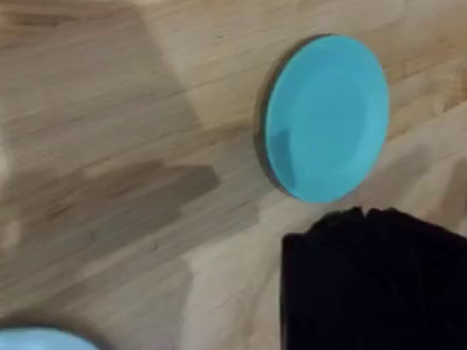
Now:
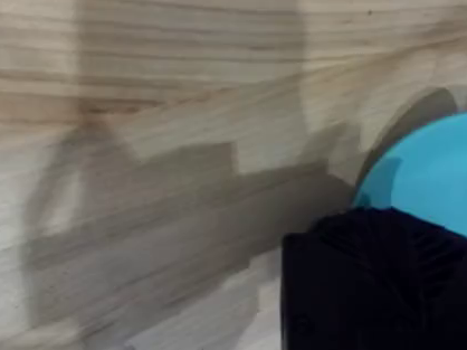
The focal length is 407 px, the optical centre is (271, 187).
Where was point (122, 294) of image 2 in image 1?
[74, 180]
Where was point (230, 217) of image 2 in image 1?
[153, 117]
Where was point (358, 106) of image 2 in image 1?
[241, 25]
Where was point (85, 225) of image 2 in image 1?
[34, 115]
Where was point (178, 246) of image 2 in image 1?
[113, 140]
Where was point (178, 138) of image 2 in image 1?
[94, 46]
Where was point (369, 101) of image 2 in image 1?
[249, 20]
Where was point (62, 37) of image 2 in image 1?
out of view
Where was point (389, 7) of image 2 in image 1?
out of view
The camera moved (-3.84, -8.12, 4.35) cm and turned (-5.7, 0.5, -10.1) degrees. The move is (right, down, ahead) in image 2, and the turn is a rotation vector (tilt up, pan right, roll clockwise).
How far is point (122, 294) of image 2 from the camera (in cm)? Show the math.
In image 1: (74, 180)
Lens distortion: small
Corrected for the turn = (74, 180) rotated by (5.7, -0.5, 10.1) degrees = (75, 104)
Shift in y = 104 - 294 = -190 px
Pixels from centre = 104 - 187 = -83 px
Depth = (focal length * move down - pixels from centre * move ahead) / shift = (407 * (-8.12) - (-83) * 4.35) / (-190) = (-3304.84 - (-361.05)) / (-190) = -2943.79 / (-190) = 15.5 cm
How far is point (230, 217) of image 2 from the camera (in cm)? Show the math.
In image 1: (153, 117)
Lens distortion: small
Corrected for the turn = (153, 117) rotated by (5.7, -0.5, 10.1) degrees = (164, 54)
Shift in y = 54 - 217 = -163 px
Pixels from centre = 54 - 187 = -133 px
Depth = (focal length * move down - pixels from centre * move ahead) / shift = (407 * (-8.12) - (-133) * 4.35) / (-163) = (-3304.84 - (-578.55)) / (-163) = -2726.29 / (-163) = 16.7 cm
